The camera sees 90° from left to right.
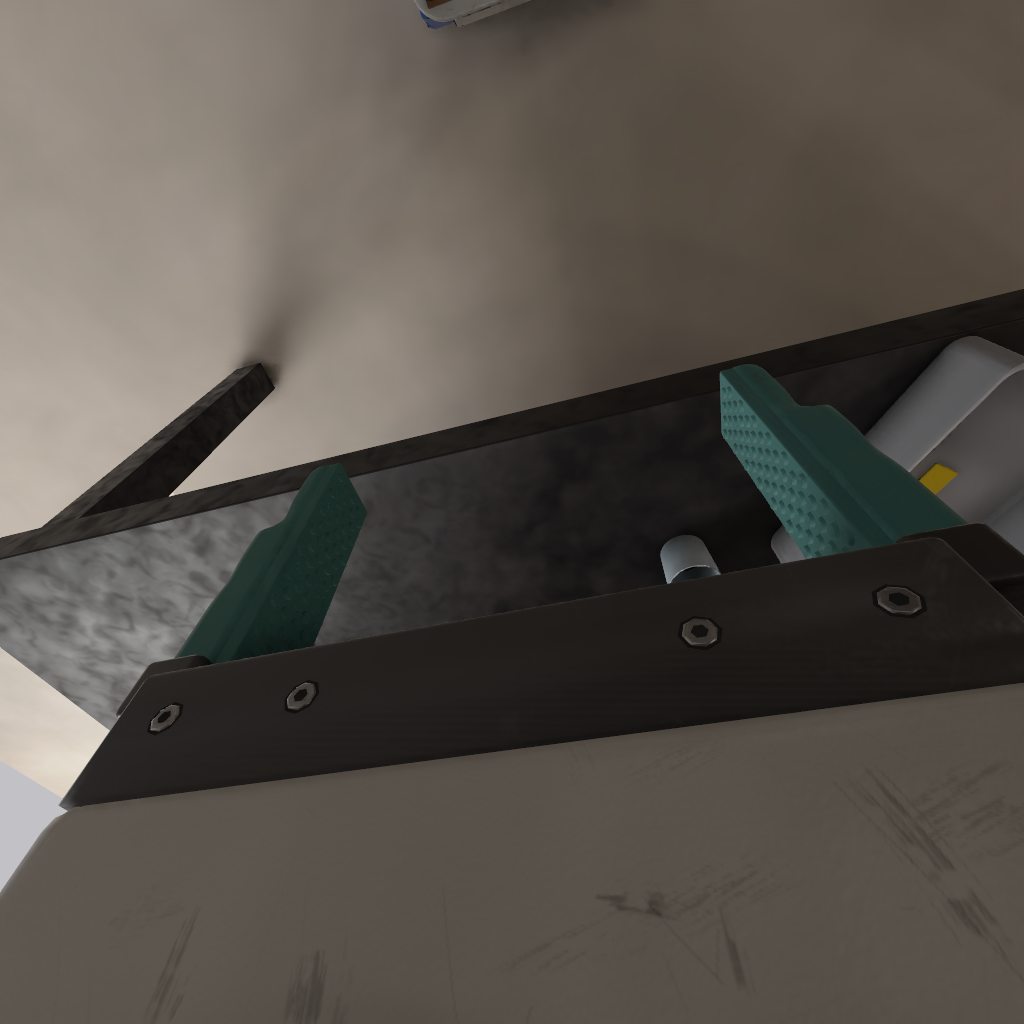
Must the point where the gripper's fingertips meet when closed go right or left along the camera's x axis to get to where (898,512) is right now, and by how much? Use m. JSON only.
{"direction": "right", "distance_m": 0.056}

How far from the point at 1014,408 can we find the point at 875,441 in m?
0.128

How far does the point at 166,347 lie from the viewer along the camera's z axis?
124.3cm

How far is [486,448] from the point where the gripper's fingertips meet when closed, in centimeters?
36.2

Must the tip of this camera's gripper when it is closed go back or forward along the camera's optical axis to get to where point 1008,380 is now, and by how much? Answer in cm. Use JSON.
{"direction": "forward", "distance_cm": 30.5}

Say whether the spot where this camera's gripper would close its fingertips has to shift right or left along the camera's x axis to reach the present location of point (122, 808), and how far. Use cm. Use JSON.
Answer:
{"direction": "left", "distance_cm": 5.0}

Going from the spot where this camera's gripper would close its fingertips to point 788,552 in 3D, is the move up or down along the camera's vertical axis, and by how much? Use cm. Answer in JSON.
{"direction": "down", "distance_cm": 6.1}

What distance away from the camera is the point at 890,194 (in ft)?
3.403

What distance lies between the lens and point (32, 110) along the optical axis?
976mm

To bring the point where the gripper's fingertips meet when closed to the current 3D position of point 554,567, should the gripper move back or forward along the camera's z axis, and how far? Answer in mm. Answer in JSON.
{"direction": "forward", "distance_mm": 451}

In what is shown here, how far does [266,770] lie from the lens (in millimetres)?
59

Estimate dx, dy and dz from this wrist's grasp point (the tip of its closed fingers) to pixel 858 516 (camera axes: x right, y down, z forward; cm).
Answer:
(5.2, 2.0, -6.8)

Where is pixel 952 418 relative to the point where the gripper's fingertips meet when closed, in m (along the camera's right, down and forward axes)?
(0.354, -0.057, 0.263)

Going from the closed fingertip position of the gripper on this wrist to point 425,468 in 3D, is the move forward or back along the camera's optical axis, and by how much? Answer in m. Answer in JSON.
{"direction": "forward", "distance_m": 0.373}

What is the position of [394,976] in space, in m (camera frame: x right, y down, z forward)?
(-0.009, 0.036, 0.040)

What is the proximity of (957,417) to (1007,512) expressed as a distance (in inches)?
8.39

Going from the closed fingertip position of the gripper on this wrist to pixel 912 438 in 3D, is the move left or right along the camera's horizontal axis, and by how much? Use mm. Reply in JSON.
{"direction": "right", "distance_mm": 343}

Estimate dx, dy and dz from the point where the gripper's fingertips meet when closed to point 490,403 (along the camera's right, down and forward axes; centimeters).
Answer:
(-6.0, -26.1, 116.6)

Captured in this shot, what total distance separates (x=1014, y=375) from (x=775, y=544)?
24.6cm

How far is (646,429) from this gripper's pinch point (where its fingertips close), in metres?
0.371
